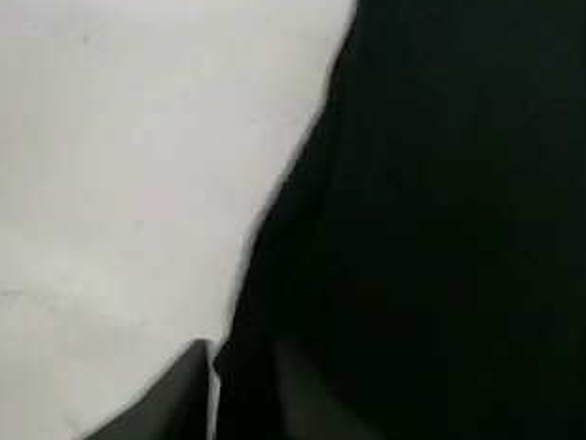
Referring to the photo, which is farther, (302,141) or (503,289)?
(302,141)

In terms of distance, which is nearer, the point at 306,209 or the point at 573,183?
the point at 573,183

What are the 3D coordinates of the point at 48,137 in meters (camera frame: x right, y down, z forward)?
(-0.112, -0.037, 0.339)

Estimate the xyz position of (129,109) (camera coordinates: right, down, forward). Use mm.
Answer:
(-70, -47, 319)

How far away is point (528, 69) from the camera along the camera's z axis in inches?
9.39

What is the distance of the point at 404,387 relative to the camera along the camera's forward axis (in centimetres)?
24.6

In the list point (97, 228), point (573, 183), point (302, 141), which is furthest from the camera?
point (97, 228)

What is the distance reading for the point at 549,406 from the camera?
0.23 m

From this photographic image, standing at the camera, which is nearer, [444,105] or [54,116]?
[444,105]

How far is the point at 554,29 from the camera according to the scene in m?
0.24

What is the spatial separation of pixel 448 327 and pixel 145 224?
13.7cm

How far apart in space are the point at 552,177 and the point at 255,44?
0.412 feet

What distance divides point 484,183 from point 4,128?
0.23 meters

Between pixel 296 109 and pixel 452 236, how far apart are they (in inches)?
3.16

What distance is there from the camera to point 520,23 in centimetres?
24.2

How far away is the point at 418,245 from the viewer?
0.25 meters

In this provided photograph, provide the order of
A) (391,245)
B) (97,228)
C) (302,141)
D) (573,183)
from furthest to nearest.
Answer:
1. (97,228)
2. (302,141)
3. (391,245)
4. (573,183)

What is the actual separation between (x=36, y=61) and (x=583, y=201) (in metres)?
0.24

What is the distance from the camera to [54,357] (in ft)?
1.09

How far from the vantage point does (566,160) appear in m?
0.23

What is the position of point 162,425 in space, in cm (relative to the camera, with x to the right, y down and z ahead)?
(-1.7, 2.7, 9.7)

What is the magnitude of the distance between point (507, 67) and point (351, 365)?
11.0 cm

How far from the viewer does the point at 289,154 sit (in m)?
0.28
